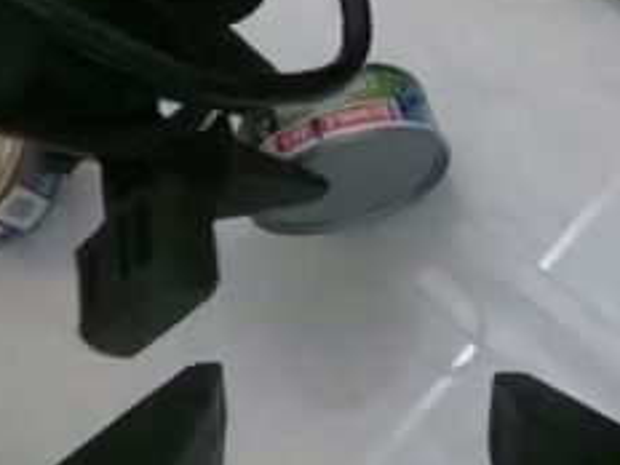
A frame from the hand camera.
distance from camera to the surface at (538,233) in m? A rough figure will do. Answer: 0.38 meters
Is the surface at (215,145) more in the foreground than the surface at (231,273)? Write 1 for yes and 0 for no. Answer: 1
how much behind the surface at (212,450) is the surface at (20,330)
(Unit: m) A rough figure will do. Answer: 0.34 meters
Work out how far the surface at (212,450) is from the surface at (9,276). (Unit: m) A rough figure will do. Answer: 0.38 meters
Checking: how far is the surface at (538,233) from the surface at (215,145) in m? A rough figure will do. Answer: 0.17 meters
